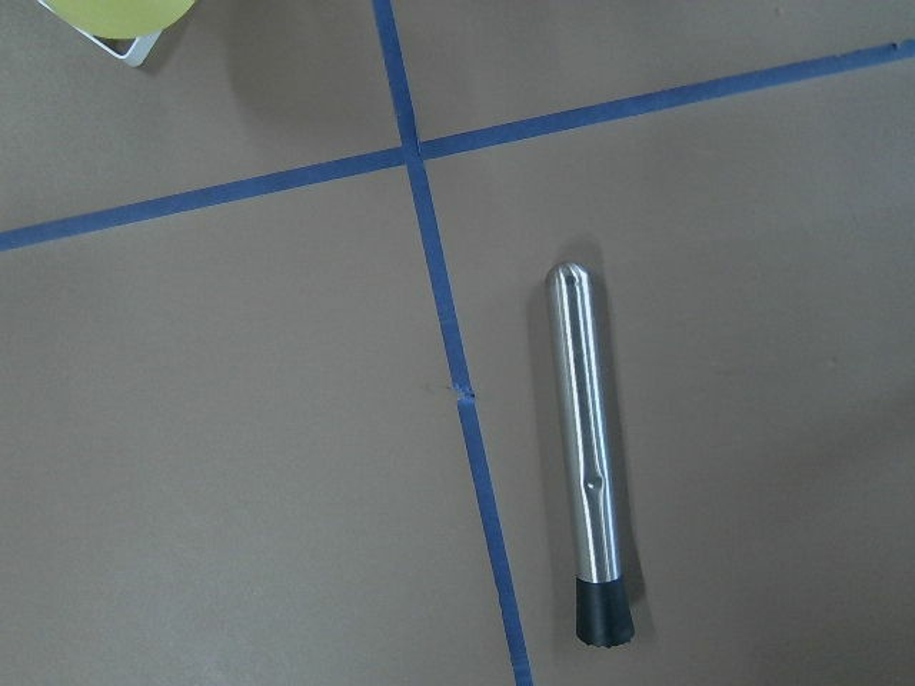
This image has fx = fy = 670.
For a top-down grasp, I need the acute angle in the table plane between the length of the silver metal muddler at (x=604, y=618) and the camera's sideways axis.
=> 85°.
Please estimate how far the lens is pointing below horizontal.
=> 84°.
